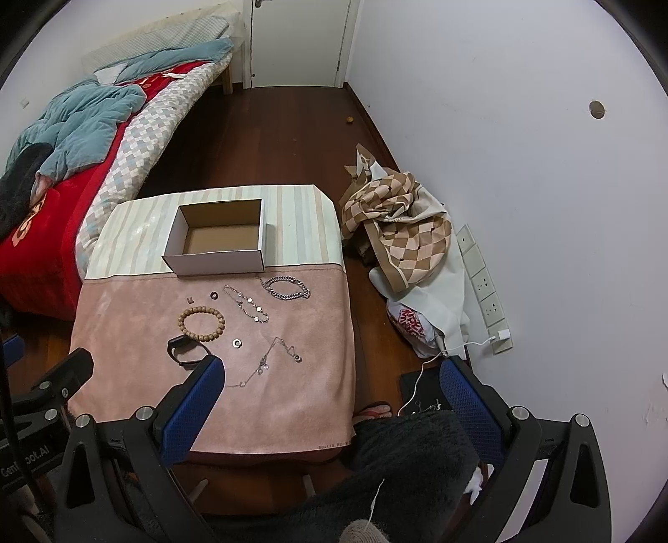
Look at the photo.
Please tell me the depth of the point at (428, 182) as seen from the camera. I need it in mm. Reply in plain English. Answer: 995 millimetres, roughly.
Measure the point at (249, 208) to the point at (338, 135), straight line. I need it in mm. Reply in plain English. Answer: 1311 millimetres or so.
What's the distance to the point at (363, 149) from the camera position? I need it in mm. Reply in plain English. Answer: It's roughly 1020 millimetres from the lens.
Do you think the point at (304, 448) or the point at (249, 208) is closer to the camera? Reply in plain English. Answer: The point at (304, 448) is nearer the lens.
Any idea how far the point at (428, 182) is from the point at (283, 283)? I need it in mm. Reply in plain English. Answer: I get 859 millimetres.
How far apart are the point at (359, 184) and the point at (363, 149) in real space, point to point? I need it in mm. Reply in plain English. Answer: 216 millimetres
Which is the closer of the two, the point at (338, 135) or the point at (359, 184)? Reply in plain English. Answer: The closer one is the point at (359, 184).
